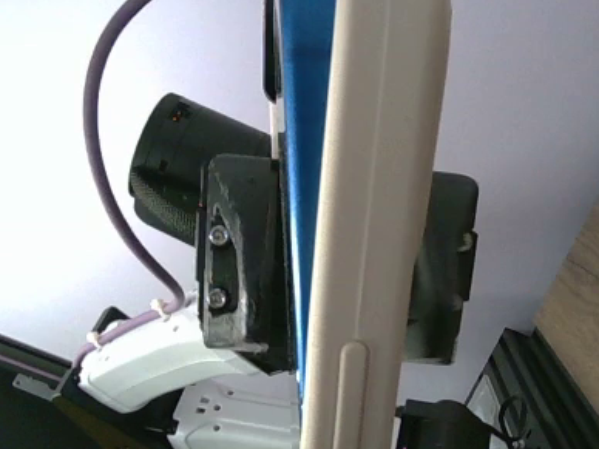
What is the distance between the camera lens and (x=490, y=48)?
2.283ft

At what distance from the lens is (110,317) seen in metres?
0.523

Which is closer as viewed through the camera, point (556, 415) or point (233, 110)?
point (556, 415)

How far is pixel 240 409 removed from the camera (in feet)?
1.634

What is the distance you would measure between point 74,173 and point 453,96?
1.520 ft

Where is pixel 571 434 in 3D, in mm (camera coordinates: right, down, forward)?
(242, 186, 506)

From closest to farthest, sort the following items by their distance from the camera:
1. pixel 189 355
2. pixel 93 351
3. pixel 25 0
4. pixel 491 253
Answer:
1. pixel 189 355
2. pixel 93 351
3. pixel 25 0
4. pixel 491 253

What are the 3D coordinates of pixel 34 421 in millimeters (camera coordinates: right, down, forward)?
(-419, 313, 944)

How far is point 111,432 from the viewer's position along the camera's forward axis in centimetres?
50.4

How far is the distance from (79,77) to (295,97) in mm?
691

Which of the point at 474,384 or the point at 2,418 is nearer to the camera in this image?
the point at 474,384

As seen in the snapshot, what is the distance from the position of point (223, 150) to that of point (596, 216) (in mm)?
496

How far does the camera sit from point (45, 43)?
2.293 feet

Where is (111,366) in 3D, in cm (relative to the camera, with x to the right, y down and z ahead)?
(-14.3, 10.9, 46.0)

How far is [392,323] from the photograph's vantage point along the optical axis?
0.230 feet

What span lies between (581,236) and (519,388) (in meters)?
0.182

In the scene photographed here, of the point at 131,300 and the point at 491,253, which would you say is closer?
the point at 491,253

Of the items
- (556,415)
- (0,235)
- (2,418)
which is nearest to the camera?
(556,415)

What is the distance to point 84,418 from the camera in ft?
1.634

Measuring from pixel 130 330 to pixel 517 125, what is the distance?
0.502 m

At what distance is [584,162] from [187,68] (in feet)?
1.560

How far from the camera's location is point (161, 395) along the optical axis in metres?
0.508

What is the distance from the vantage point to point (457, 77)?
0.707m
